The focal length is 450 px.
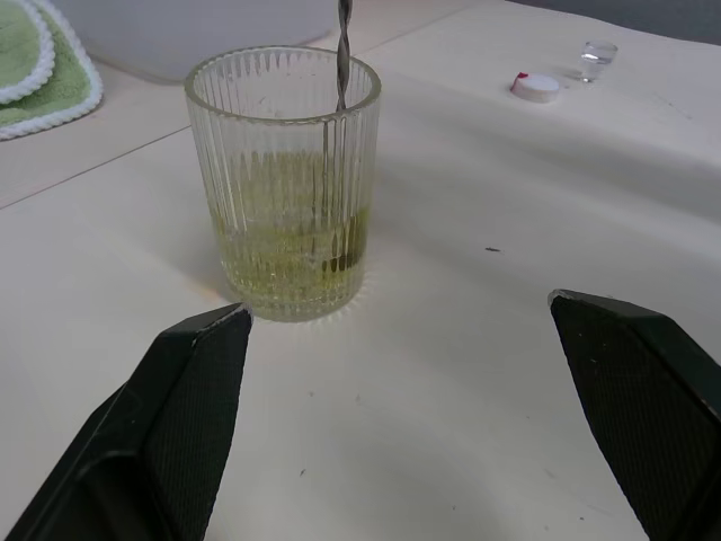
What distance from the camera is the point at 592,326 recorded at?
0.284 ft

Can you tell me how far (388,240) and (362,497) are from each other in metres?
0.132

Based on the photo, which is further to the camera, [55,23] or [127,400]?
[55,23]

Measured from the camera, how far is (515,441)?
0.512 feet

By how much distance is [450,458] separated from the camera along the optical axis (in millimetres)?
153

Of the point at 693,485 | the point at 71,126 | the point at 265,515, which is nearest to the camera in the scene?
the point at 693,485

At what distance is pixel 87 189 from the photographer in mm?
259

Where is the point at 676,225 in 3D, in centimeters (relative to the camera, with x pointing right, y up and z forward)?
(18.7, 2.4, 26.1)

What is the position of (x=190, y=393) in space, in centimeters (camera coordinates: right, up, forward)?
(-2.6, -2.0, 6.9)

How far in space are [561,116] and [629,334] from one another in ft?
1.127

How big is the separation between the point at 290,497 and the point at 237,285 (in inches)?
3.60

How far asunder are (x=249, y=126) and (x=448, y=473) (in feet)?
0.434

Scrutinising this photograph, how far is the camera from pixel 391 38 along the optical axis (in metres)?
0.488

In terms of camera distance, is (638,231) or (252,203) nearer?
(252,203)

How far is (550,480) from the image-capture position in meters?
0.145

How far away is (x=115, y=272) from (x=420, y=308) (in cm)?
14.5

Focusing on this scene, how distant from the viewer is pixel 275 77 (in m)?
0.185

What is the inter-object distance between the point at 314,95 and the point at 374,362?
0.116 m

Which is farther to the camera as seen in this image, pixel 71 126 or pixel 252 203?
pixel 71 126

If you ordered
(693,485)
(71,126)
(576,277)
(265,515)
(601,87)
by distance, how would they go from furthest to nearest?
(601,87)
(71,126)
(576,277)
(265,515)
(693,485)

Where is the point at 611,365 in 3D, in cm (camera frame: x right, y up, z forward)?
(4.5, -1.8, 7.9)

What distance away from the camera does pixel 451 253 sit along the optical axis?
235 mm

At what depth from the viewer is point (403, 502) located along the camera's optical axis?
0.142 m
